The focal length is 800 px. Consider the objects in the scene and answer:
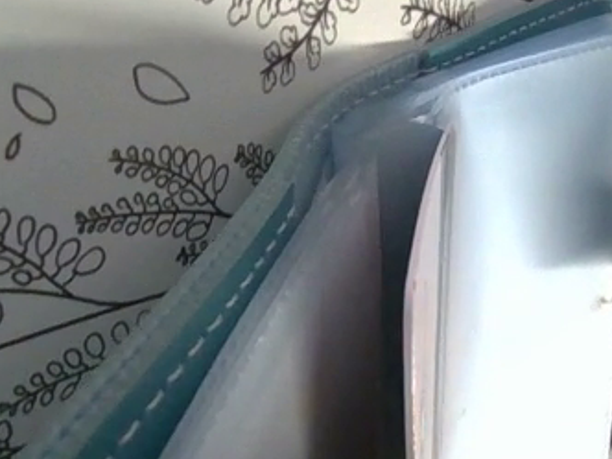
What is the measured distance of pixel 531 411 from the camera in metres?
0.140

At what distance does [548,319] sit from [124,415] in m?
0.084

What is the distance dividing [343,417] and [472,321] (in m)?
0.037

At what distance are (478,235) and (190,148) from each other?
48 millimetres

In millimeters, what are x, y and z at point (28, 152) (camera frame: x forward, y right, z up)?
(72, -23, 7)

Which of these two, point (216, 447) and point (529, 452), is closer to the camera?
point (216, 447)

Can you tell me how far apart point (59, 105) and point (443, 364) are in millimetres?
65

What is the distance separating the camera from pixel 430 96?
98 mm

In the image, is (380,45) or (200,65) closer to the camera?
(200,65)

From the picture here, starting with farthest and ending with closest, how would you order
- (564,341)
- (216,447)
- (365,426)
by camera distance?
(564,341), (365,426), (216,447)

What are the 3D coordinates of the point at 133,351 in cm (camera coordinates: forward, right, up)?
(7.8, -1.6, -1.2)

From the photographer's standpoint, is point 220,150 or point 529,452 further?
point 529,452

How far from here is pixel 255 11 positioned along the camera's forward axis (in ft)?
0.285

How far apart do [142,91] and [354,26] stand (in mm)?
32

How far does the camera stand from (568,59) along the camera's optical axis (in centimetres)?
11.1

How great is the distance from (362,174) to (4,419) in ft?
0.146

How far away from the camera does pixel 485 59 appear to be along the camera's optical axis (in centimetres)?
10.9

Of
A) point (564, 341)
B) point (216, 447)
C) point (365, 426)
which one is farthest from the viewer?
point (564, 341)

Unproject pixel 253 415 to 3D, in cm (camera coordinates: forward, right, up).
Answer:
(7.7, -0.5, -1.8)

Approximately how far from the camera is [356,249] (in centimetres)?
9.1

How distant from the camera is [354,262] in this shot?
0.298ft

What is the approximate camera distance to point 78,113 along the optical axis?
0.074 metres

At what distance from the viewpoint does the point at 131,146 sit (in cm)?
8.0
